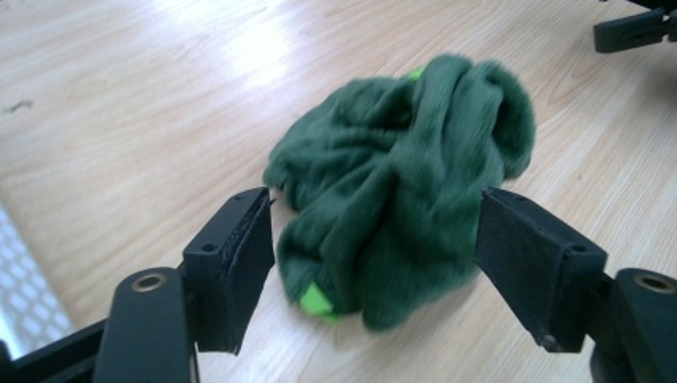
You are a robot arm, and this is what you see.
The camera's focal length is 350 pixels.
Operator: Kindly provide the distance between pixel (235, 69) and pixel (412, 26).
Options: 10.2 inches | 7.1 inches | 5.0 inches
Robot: 7.1 inches
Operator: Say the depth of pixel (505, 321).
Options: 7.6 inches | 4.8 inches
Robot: 7.6 inches
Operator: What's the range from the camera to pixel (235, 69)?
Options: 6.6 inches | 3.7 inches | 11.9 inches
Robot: 11.9 inches
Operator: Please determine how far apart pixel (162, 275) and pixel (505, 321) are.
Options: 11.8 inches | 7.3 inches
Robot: 7.3 inches
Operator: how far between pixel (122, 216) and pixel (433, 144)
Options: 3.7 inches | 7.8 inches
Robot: 7.8 inches
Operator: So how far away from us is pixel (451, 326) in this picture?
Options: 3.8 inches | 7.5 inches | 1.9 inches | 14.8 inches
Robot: 7.5 inches
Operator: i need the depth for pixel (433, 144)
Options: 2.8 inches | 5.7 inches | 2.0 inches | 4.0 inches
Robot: 5.7 inches
